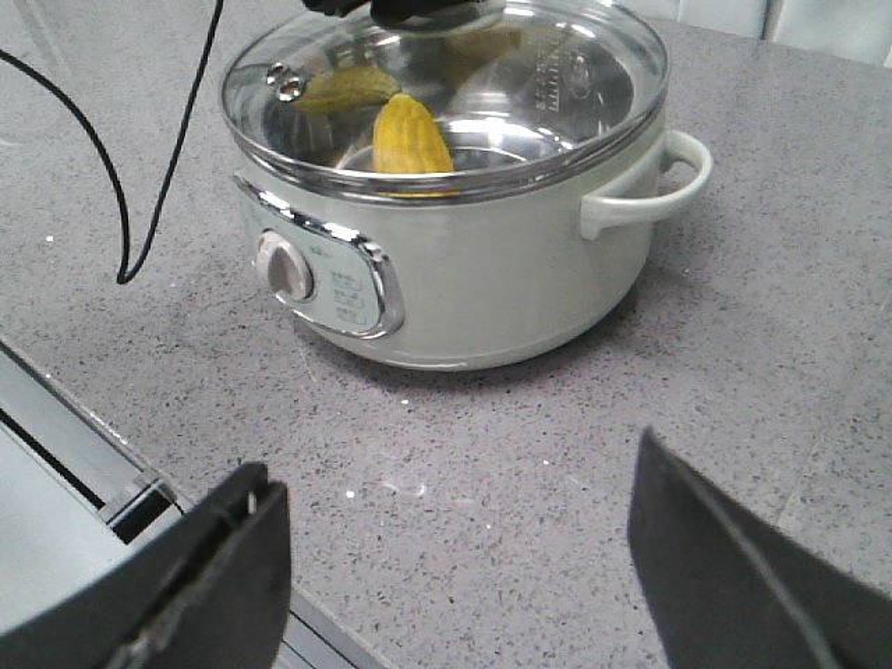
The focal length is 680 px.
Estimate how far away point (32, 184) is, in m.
0.587
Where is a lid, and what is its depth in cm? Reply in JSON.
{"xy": [534, 94], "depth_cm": 46.1}
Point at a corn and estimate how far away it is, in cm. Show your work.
Position in the image: (407, 145)
Endpoints: (373, 135), (439, 132)
Apparent size = √((439 − 373)² + (135 − 132)²) = 66 px
Real size ≈ 4.1 cm
Distance from the camera = focal length × real size / apparent size = 680 × 4.1 / 66 = 42.2 cm
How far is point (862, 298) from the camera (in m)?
0.421
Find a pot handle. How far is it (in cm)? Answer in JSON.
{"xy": [602, 212], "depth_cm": 31.3}
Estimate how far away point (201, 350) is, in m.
0.436
